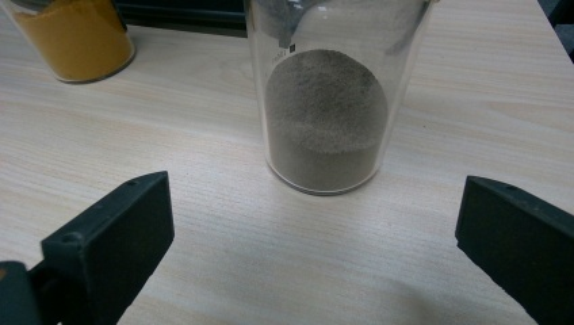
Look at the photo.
* **point column 73, row 35 behind point column 302, row 278 (depth):** 6.6 centimetres
* **further back: point column 161, row 142 or point column 264, row 188:** Point column 161, row 142
* **d_depth(point column 142, row 149, point column 339, row 237):** 3.8 centimetres
* **3D dist point column 73, row 35 to point column 217, row 262:** 16.4 centimetres
* **line length point column 264, row 188 to point column 339, row 237:** 4.0 centimetres
* **estimated depth of point column 217, row 262:** 11.4 centimetres
